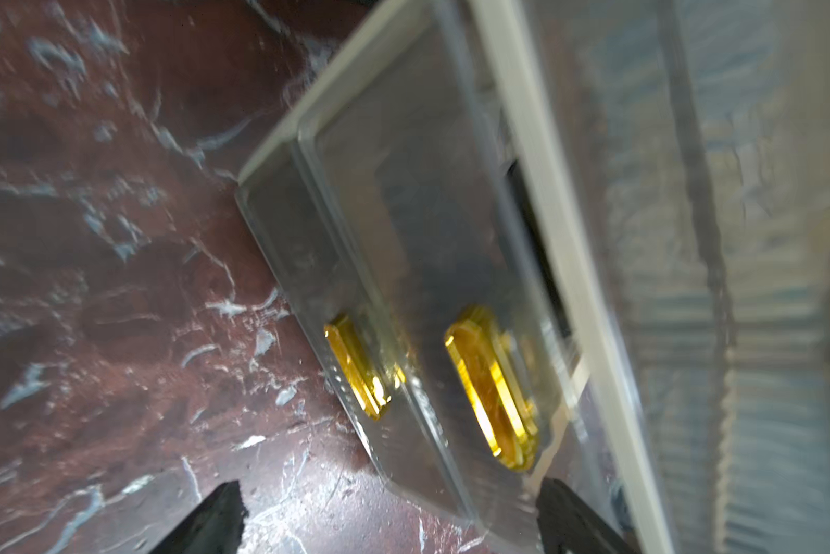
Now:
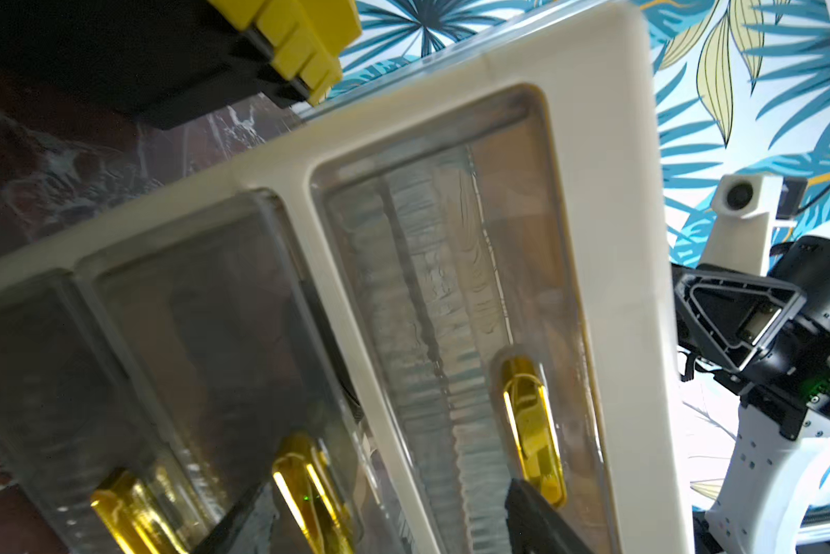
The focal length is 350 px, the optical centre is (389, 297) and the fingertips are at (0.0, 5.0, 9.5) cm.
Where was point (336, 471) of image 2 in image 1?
[522, 363]
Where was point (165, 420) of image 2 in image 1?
[368, 280]
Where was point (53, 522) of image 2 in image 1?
[313, 346]
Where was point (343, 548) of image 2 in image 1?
[518, 442]
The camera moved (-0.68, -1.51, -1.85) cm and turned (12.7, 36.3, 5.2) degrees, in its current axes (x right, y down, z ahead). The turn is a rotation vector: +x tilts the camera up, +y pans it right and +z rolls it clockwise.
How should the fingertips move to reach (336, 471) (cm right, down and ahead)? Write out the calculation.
Match in image 1: (522, 363)
Lens distortion: small
With the camera's turn undone = (522, 363) rotated by (-12.7, -36.3, -5.2) degrees = (302, 444)
Parallax in x = 302 − 336 = -34 px
Pixels from centre = 302 − 389 = -87 px
Depth = (focal length × move right − pixels from centre × move ahead) ÷ parallax = (350 × (-0.68) − (-87) × (-1.85)) ÷ (-34) = (-238 − 160.95) ÷ (-34) = -398.95 ÷ (-34) = 11.7 cm
Right of the camera ≈ -1.8 cm
Down from the camera ≈ 5.4 cm
From the fingertips = (right, down, depth) − fingertips = (-1.8, 5.4, 11.7) − (0.0, 5.0, 9.5) = (-1.8, 0.4, 2.2) cm
Between the fingers? no
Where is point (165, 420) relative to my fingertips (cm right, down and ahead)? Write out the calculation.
Match in image 1: (368, 280)
Lens distortion: small
With the camera's turn undone = (368, 280) rotated by (-12.7, -36.3, -5.2) degrees = (96, 383)
Parallax in x = 96 − 165 = -69 px
Pixels from centre = 96 − 389 = -293 px
Depth = (focal length × move right − pixels from centre × move ahead) ÷ parallax = (350 × (-0.68) − (-293) × (-1.85)) ÷ (-69) = (-238 − 542.05) ÷ (-69) = -780.05 ÷ (-69) = 11.3 cm
Right of the camera ≈ -7.2 cm
Down from the camera ≈ 3.7 cm
From the fingertips = (right, down, depth) − fingertips = (-7.2, 3.7, 11.3) − (0.0, 5.0, 9.5) = (-7.2, -1.3, 1.8) cm
Between the fingers? no
